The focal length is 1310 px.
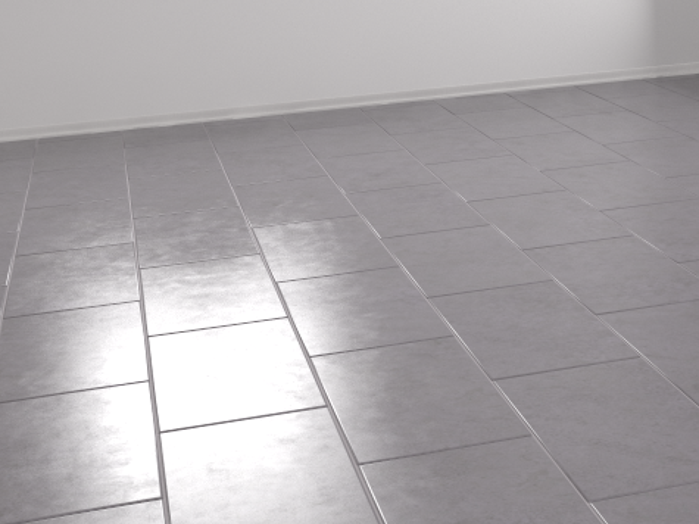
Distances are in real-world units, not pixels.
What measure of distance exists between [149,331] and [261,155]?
169 cm

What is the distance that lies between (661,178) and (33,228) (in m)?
1.80

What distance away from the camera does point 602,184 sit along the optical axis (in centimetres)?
375

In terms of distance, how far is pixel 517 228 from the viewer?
338 centimetres

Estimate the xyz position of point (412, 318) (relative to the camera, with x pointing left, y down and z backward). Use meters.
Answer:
(-0.14, 0.12, -2.79)

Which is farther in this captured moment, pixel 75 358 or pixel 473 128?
pixel 473 128

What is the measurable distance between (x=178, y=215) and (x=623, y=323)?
154cm

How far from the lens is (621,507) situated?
1939mm

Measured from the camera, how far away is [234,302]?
2988 mm

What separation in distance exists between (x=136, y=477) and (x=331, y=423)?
0.35 meters

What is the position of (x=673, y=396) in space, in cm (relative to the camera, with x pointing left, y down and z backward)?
(-57, 24, -230)

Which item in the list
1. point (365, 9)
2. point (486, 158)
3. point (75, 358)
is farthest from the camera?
point (365, 9)

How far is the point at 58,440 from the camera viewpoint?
7.71ft

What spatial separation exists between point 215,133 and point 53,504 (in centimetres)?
288

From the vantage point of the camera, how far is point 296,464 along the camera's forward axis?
217cm

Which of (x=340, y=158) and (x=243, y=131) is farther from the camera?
(x=243, y=131)

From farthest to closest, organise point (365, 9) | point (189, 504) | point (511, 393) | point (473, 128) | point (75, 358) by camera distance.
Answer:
point (365, 9) > point (473, 128) > point (75, 358) > point (511, 393) > point (189, 504)

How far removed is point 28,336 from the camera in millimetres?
2882

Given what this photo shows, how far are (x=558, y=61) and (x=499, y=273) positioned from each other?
247cm

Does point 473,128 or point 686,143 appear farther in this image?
point 473,128

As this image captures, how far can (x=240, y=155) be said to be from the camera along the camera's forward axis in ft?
14.7

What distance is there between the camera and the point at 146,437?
233 centimetres

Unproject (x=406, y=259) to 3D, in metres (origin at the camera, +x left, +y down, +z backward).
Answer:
(-0.14, -0.01, -3.19)
